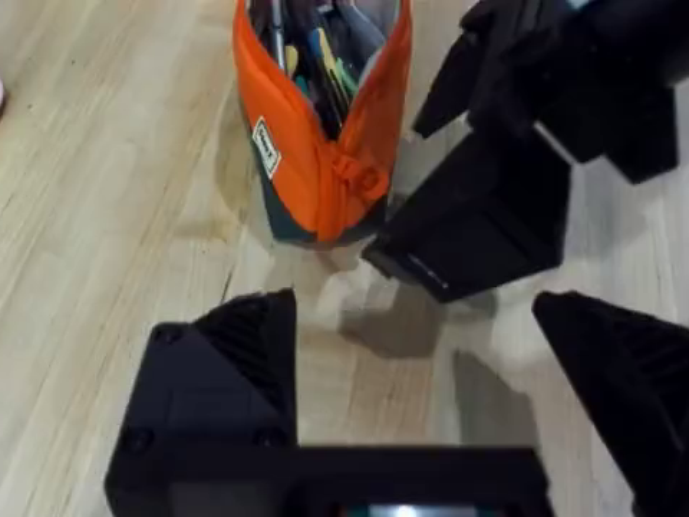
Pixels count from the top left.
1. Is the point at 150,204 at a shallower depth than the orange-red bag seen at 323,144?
no
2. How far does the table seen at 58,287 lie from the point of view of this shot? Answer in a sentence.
It's roughly 326 millimeters from the lens.
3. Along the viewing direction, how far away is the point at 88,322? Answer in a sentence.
The point at 88,322 sits about 317 millimeters away.
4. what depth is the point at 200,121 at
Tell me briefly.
Looks like 395 millimeters.
